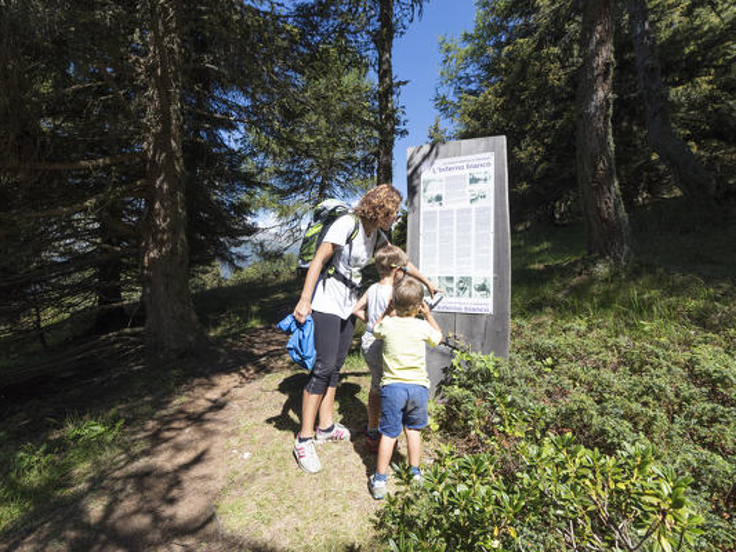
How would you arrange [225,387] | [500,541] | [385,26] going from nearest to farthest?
[500,541] → [225,387] → [385,26]

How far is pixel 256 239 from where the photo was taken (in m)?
10.1

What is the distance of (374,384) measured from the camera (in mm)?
2861

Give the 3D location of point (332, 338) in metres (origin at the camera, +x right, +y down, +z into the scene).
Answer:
(-0.29, 0.50, 2.67)

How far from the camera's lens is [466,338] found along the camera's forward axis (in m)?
3.38

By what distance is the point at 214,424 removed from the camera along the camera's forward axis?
11.6 ft

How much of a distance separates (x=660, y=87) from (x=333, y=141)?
338 inches

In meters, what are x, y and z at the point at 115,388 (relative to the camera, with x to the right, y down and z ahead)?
(-3.56, 1.58, 4.60)

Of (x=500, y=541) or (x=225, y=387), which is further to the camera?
(x=225, y=387)

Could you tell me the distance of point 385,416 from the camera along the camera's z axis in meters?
2.37

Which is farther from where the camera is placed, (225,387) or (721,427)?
(225,387)

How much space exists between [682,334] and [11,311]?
9081mm

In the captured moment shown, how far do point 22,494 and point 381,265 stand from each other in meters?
3.40

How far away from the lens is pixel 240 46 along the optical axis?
4.35m

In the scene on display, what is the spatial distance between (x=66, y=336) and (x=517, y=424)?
1075 cm

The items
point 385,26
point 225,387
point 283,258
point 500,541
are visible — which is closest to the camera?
point 500,541

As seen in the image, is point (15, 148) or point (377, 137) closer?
point (15, 148)

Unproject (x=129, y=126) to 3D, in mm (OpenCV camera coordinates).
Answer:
(-3390, -2120, 4635)

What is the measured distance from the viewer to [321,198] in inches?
396

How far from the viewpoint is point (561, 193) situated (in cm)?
1300

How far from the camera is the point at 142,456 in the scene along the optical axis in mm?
3015

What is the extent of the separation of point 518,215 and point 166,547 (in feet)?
51.6

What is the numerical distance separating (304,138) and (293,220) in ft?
17.0
